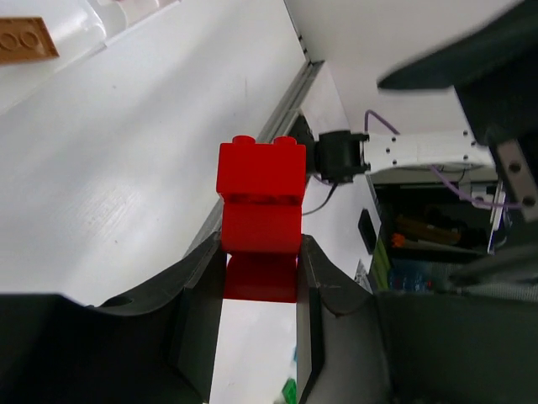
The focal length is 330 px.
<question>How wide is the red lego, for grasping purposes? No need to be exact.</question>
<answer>3 cm</answer>
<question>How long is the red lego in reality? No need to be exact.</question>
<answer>6 cm</answer>
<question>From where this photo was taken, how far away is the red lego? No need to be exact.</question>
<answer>12 cm</answer>
